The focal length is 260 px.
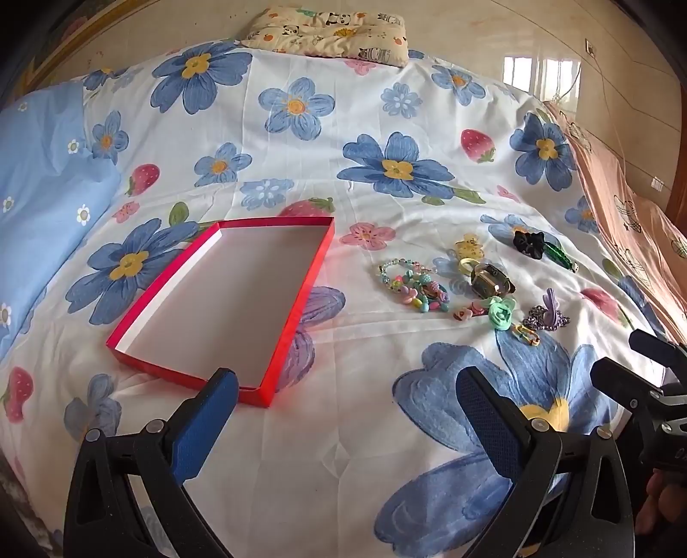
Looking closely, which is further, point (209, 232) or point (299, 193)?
point (299, 193)

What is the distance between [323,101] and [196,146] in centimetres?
33.3

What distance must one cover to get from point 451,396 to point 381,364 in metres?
0.065

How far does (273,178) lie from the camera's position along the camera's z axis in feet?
1.767

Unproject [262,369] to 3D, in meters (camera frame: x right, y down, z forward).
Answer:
(-0.075, 0.066, 0.217)

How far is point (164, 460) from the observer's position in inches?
1.86

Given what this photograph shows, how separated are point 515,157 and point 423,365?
2.517 feet

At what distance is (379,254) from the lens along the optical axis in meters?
0.355

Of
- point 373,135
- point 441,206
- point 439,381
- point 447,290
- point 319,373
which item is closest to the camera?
point 439,381

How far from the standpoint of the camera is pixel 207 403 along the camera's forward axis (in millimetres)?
78

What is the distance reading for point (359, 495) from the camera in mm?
128

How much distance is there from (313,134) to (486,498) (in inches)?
27.36

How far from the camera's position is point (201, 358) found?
0.226 m

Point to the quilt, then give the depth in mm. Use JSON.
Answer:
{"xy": [356, 429], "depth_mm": 161}

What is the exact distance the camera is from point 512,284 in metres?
0.299

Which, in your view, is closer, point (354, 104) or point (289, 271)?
point (289, 271)

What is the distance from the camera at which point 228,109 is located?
0.468 m

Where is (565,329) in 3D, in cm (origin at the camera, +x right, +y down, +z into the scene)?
(26.3, 4.2, 24.0)
